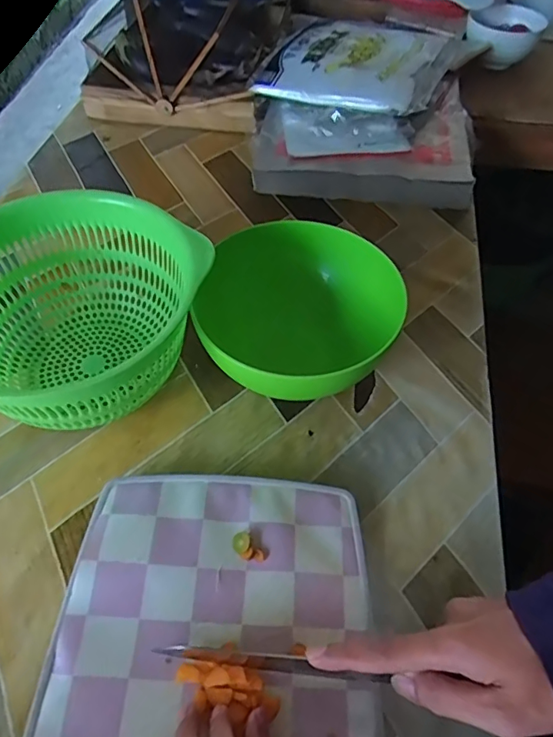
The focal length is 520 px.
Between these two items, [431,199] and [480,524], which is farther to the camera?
[431,199]

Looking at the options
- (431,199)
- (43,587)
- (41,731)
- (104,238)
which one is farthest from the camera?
(431,199)

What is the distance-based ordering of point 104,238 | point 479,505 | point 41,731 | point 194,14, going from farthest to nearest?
point 194,14 → point 104,238 → point 479,505 → point 41,731

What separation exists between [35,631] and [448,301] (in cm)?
47.7

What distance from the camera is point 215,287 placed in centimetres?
52.1

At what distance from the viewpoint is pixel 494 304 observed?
4.677 ft

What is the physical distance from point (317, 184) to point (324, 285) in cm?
22.4

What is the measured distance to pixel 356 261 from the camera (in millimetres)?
478

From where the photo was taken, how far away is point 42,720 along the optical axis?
1.076 ft

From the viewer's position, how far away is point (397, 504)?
0.428 meters

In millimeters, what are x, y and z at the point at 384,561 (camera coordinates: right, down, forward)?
(83, 149, 402)

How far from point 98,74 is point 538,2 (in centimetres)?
69.1

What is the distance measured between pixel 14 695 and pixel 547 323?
1.487 meters

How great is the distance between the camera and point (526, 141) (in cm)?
85.8

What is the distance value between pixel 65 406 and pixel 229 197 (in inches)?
15.08

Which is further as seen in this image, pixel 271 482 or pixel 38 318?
pixel 38 318

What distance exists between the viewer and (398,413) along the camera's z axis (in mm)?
475

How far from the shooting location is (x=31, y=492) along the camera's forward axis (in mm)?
427

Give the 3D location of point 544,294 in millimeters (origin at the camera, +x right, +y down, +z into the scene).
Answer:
(705, -195, 1362)

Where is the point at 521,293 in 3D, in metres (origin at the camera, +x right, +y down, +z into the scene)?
(0.649, -0.199, 1.375)

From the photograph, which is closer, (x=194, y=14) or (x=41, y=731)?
(x=41, y=731)

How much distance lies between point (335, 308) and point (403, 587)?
252 mm

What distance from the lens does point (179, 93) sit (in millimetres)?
698
